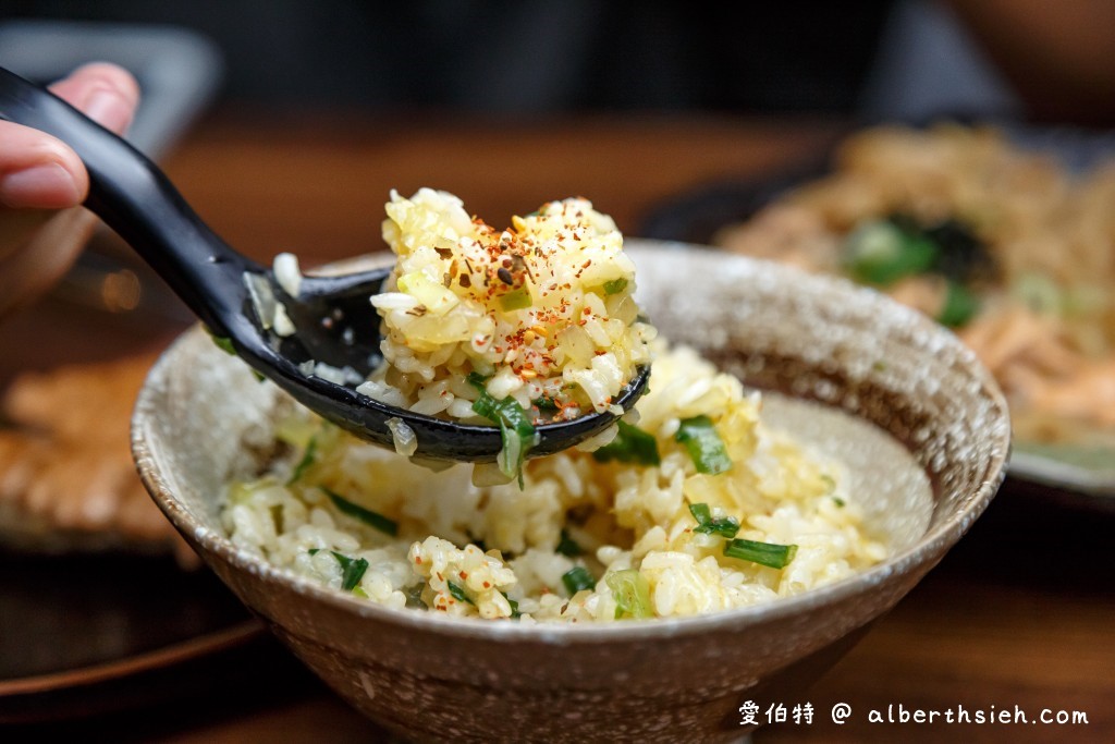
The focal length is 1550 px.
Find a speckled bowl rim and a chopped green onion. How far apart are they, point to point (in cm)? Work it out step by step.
Speckled bowl rim: pixel (634, 626), depth ≈ 21.0 cm
Chopped green onion: pixel (509, 427), depth ≈ 24.7 cm
Offset in the image plane ≈ 3.1 cm
Depth offset = 24.7 − 21.0 = 3.7 cm
Straight-line distance = √(offset in the image plane² + depth offset²) = √(3.1² + 3.7²) = 4.8 cm
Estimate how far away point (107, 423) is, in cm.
36.3
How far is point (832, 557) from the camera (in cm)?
26.2
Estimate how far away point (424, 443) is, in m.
0.254
